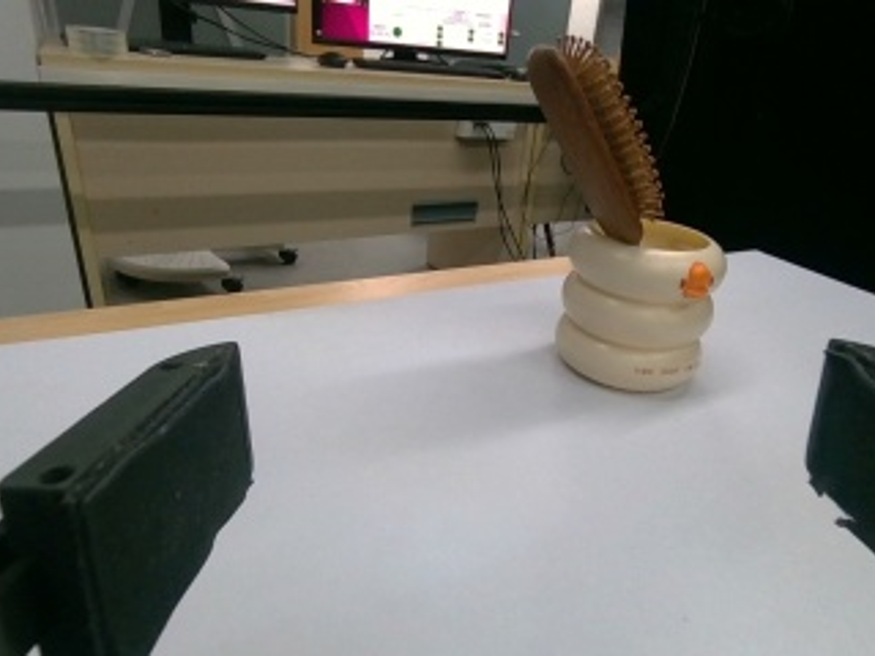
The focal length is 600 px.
[INFO] est. length of the brown wooden hairbrush near x=589, y=113: 11.2 centimeters
